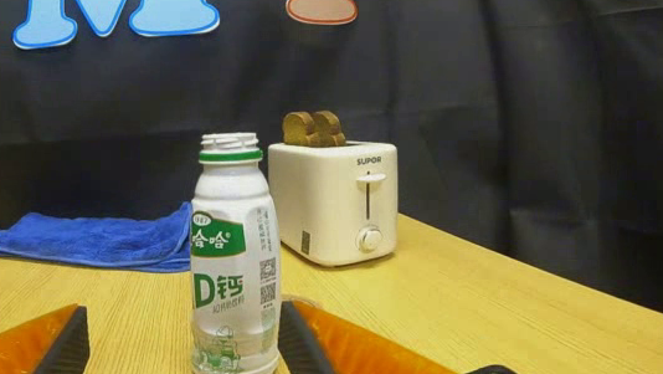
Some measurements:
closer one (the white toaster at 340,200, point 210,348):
Point 210,348
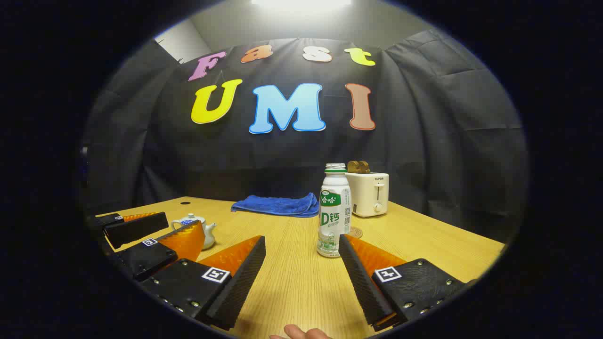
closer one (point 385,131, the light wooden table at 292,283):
The light wooden table at 292,283
